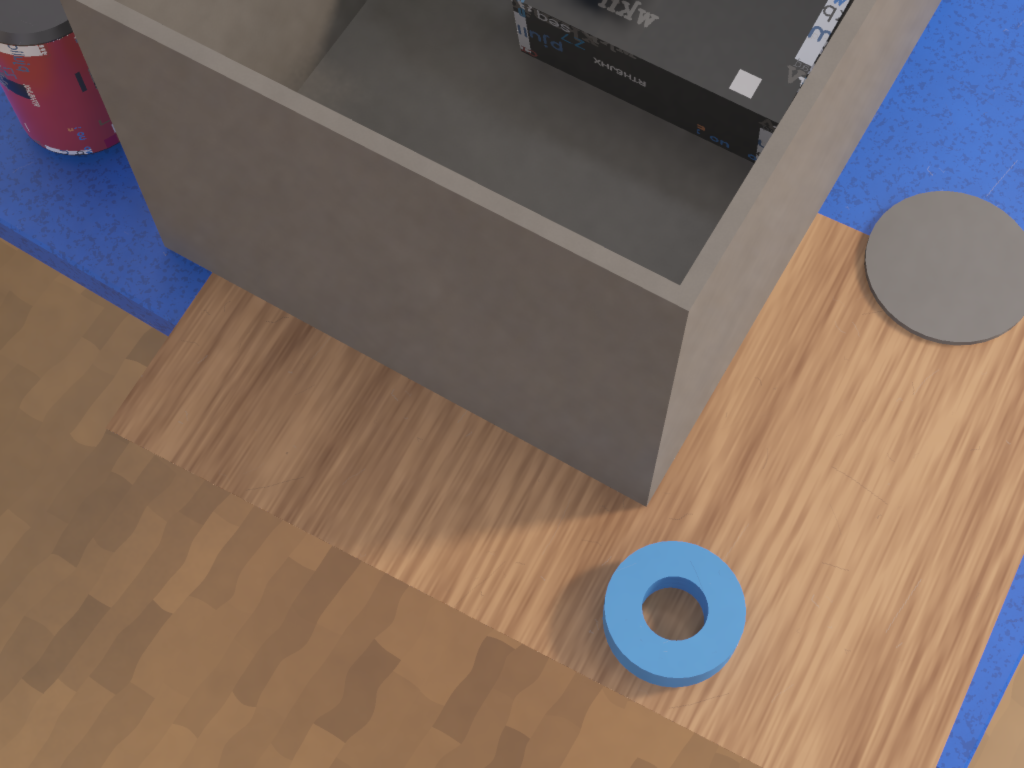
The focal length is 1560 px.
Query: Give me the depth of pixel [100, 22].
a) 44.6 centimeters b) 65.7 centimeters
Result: b
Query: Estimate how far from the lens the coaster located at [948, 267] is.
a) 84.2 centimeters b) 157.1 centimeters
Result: a
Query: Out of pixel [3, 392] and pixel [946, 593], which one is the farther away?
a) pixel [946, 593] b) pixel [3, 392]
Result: b
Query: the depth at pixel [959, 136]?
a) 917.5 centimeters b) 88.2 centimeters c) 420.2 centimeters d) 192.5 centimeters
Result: b
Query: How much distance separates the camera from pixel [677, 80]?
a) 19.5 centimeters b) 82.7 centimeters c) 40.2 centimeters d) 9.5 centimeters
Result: b
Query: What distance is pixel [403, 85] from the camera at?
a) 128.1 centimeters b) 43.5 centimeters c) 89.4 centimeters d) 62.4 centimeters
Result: c
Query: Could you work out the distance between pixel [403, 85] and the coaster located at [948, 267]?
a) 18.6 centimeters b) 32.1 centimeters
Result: b
